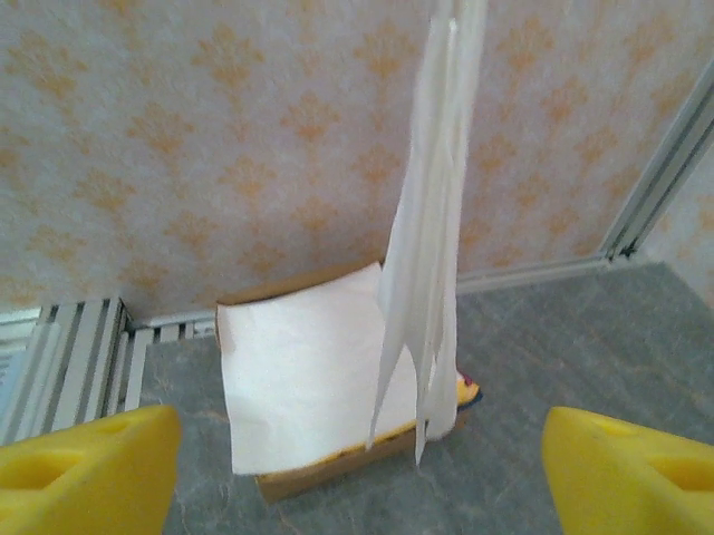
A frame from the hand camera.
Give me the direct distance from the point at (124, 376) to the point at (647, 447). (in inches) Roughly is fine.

about 21 in

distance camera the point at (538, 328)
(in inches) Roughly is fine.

about 21 in

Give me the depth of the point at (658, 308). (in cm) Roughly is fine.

about 56 cm

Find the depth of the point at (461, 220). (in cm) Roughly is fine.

about 58 cm

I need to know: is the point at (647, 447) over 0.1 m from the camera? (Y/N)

N

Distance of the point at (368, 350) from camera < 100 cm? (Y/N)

Y

